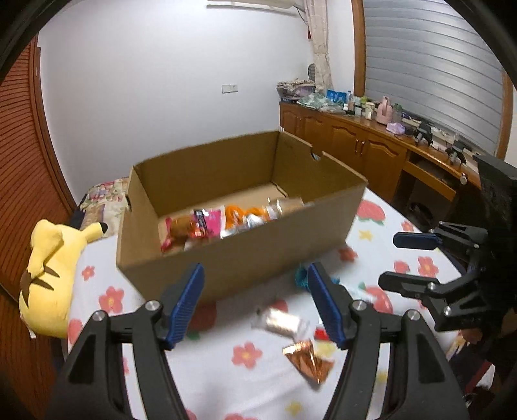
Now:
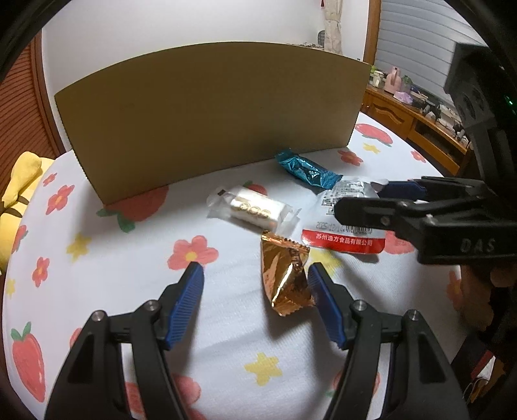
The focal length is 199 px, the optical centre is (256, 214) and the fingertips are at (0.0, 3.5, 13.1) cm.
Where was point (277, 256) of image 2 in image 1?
[301, 358]
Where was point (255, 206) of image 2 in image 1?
[282, 323]
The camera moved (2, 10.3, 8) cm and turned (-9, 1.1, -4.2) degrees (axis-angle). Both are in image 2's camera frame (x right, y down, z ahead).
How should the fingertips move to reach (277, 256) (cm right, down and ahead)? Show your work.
Match in image 1: (301, 358)
Lens distortion: too large to triangulate
Depth ≈ 11.6 cm
Right of the camera = (x − centre x) × depth / focal length = (277 − 256) × 11.6 / 199 = 1.2 cm
Down from the camera = (y − centre y) × depth / focal length = (256 − 214) × 11.6 / 199 = 2.4 cm
From the fingertips = (right, down, depth) − fingertips = (1.2, 2.4, 11.6) − (0.0, 3.5, 13.1) = (1.2, -1.1, -1.5) cm
Is that point where the fingertips would close? maybe
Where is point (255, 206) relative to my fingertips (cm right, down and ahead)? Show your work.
Match in image 1: (282, 323)
Lens distortion: too large to triangulate
Depth ≈ 14.8 cm
Right of the camera = (x − centre x) × depth / focal length = (255 − 256) × 14.8 / 199 = -0.1 cm
Down from the camera = (y − centre y) × depth / focal length = (206 − 214) × 14.8 / 199 = -0.6 cm
From the fingertips = (right, down, depth) − fingertips = (-0.1, -0.6, 14.8) − (0.0, 3.5, 13.1) = (-0.1, -4.1, 1.7) cm
Is that point where the fingertips would close? no
